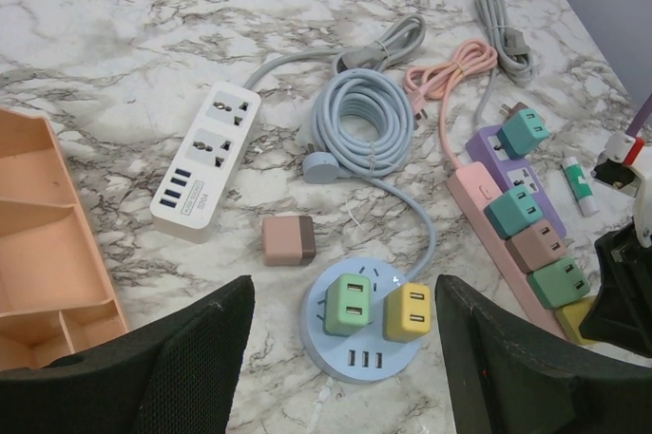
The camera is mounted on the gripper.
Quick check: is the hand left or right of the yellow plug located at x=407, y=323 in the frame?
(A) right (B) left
(B)
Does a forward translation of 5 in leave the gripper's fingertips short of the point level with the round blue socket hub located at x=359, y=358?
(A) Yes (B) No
(B)
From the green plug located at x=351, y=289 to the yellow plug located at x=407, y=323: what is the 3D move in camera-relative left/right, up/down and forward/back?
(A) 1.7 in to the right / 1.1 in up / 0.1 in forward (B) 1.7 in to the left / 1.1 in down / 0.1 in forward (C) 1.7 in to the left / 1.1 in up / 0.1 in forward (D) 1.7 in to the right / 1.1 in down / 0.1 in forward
(D)
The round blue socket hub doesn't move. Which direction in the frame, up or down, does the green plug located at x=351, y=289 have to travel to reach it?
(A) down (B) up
(A)
